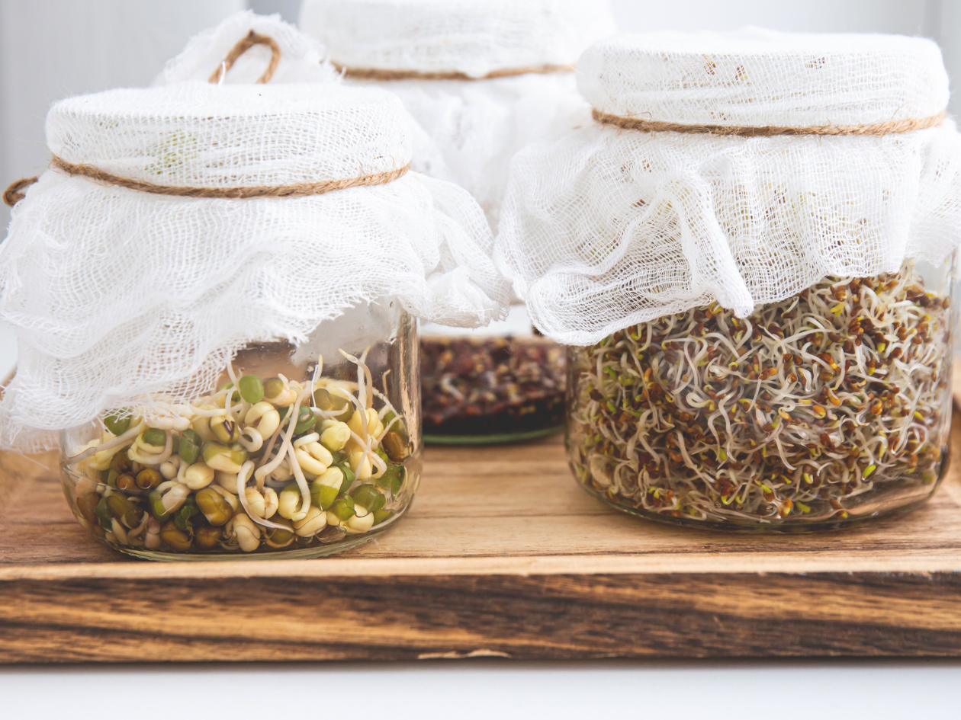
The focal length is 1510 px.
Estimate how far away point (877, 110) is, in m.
0.405
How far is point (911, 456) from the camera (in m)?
0.433
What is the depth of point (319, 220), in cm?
39.1
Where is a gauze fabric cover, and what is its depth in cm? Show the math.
Pixel: (255, 59)
Edge pixels: (167, 62), (323, 52)
Span in pixels = sqrt((323 - 167)^2 + (62 - 52)^2) = 156 px
True span ≈ 5.0 cm
Depth = focal length * true span / span in pixels = 1510 * 5.0 / 156 = 48.4 cm
